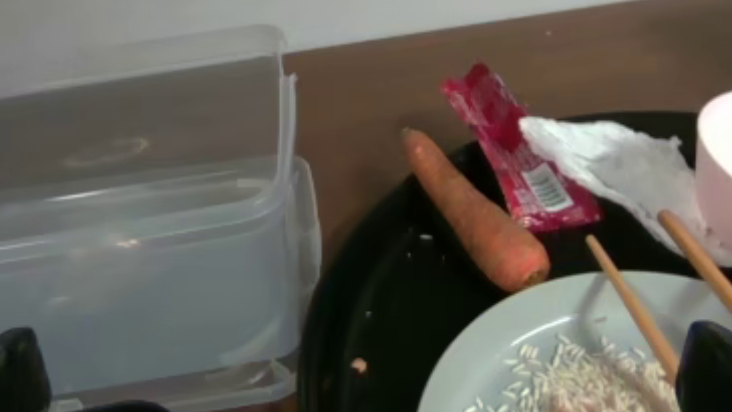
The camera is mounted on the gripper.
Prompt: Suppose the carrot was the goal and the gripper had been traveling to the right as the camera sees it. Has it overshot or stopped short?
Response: Stopped short.

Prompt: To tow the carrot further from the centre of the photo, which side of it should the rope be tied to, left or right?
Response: Right.

